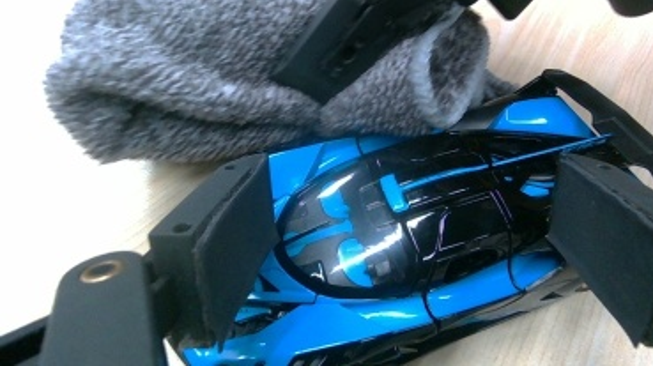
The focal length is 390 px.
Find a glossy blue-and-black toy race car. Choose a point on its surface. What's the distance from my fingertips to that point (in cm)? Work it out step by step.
Where the fingertips would meet: at (408, 179), depth ≈ 11.4 cm
Glossy blue-and-black toy race car: at (413, 257), depth ≈ 9.8 cm
Ahead = object depth − fingertip depth = 9.8 − 11.4 = -1.6 cm
Right of the fingertips ≈ 0.0 cm
Down from the fingertips ≈ 1.9 cm
Straight-line distance = √(ahead² + right² + down²) = √((-1.6)² + 0.0² + 1.9²) = 2.5 cm
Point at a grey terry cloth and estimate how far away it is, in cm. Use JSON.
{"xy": [163, 92], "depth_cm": 10.8}
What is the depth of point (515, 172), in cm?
11.1
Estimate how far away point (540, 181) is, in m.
0.112
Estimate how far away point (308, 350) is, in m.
0.086
